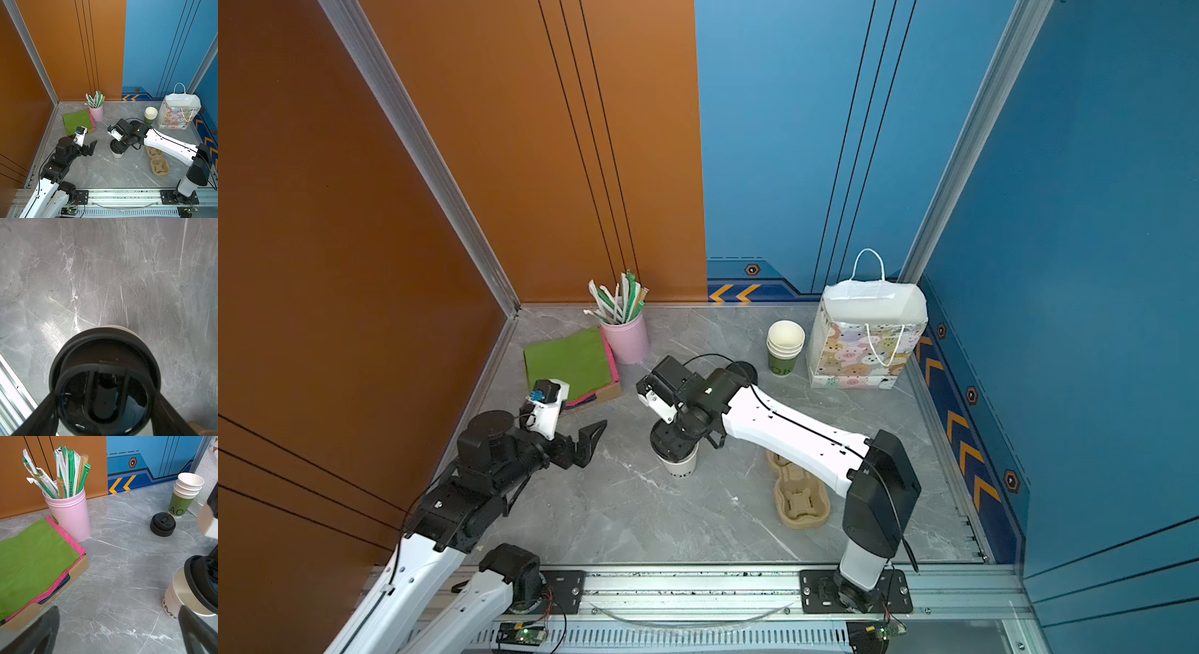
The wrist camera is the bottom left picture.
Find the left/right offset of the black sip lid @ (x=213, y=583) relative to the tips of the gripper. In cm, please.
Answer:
13.4 cm right.
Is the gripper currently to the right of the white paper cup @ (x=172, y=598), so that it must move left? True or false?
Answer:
False.
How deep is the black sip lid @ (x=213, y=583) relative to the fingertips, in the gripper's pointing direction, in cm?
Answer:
~6.6 cm.
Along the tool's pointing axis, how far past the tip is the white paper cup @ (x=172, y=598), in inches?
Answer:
~4.3 in.
